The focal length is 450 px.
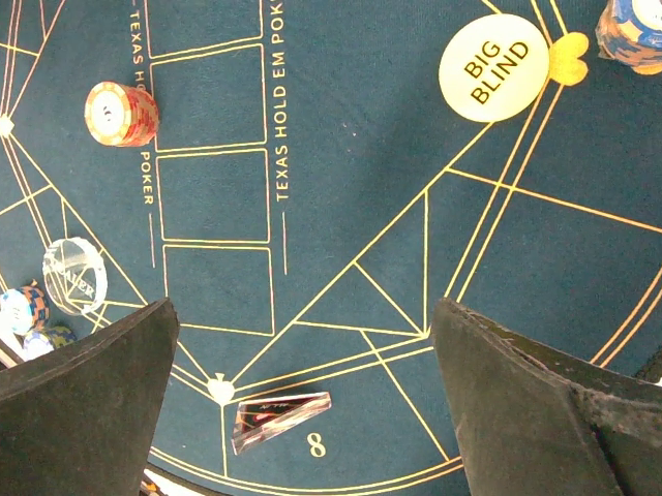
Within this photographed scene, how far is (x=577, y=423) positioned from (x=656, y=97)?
0.20 meters

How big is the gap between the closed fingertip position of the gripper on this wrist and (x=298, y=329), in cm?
14.6

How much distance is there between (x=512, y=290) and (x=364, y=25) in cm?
16.5

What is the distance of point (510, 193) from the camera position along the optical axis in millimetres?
235

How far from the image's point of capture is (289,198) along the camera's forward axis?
27.9cm

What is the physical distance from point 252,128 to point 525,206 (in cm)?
16.5

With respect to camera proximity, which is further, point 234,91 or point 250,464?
point 250,464

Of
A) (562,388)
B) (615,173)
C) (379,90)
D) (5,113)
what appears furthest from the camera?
(5,113)

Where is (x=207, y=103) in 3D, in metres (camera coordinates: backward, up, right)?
(-0.290, 0.095, -0.081)

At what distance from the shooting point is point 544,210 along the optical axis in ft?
0.76

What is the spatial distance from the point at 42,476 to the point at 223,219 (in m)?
0.23

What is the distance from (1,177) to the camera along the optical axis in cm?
37.2

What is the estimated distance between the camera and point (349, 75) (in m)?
0.26

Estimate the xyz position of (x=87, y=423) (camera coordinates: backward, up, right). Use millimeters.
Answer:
(-86, -35, -49)

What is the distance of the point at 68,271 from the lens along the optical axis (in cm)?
34.9

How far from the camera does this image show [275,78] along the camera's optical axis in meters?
0.27

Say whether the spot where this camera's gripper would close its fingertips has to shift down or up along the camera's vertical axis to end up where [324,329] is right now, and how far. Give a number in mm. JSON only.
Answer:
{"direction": "down", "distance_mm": 32}

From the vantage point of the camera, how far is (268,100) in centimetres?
27.4

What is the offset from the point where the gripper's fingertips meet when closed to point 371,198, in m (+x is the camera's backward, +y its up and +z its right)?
(-0.112, 0.048, 0.033)

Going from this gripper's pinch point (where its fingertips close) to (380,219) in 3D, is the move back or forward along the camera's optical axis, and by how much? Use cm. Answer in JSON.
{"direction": "forward", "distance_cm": 11.2}

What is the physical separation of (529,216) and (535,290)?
39 millimetres

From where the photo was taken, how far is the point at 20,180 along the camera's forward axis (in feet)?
1.20

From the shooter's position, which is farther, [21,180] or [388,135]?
[21,180]

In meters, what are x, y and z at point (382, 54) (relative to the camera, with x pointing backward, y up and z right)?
(-0.247, 0.106, 0.028)

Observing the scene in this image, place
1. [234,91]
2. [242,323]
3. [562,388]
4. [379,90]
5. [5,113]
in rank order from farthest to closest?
[5,113] > [242,323] > [234,91] > [379,90] > [562,388]

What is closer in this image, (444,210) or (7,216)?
(444,210)

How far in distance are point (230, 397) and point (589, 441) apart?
28.5 centimetres
